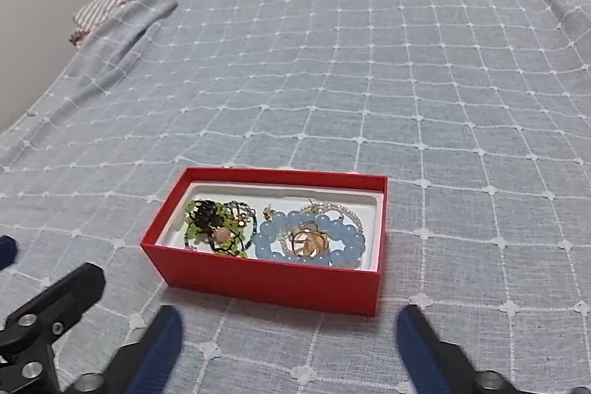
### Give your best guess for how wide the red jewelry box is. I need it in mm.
111 mm.

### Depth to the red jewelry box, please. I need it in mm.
238 mm.

